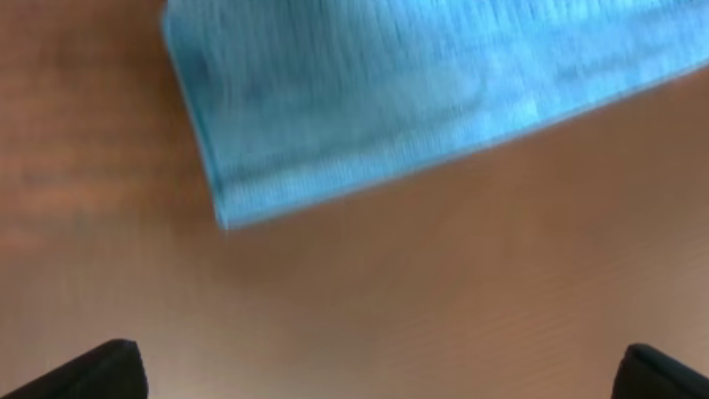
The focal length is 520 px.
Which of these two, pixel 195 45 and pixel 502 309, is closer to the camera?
pixel 195 45

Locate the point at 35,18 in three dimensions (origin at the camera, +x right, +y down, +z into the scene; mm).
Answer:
(-134, -76, 218)

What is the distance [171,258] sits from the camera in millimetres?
223

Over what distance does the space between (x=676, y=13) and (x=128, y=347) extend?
31.5 cm

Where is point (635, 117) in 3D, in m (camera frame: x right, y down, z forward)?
(0.162, -0.047, 0.287)

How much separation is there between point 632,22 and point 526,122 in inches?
3.76

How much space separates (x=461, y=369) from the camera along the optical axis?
250 millimetres

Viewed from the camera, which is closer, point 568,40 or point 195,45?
point 195,45

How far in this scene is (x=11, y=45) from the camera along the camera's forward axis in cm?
21.5

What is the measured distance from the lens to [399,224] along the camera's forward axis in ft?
0.81

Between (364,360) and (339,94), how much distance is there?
0.12 meters

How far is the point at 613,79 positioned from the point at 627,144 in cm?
4.2

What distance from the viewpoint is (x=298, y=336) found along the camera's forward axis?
0.764 feet

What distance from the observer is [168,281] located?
0.728 ft

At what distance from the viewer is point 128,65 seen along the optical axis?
22.5 centimetres

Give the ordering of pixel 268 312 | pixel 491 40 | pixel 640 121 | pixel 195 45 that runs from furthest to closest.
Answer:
1. pixel 640 121
2. pixel 491 40
3. pixel 268 312
4. pixel 195 45

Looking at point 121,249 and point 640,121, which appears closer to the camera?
point 121,249

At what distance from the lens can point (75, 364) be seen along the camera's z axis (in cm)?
8.2

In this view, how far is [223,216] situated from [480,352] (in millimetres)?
140

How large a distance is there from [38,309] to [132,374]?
0.471 ft

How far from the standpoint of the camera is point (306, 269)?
0.24 meters

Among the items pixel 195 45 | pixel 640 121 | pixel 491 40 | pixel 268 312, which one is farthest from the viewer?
pixel 640 121

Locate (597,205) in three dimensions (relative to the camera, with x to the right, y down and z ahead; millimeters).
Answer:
(133, 3, 276)
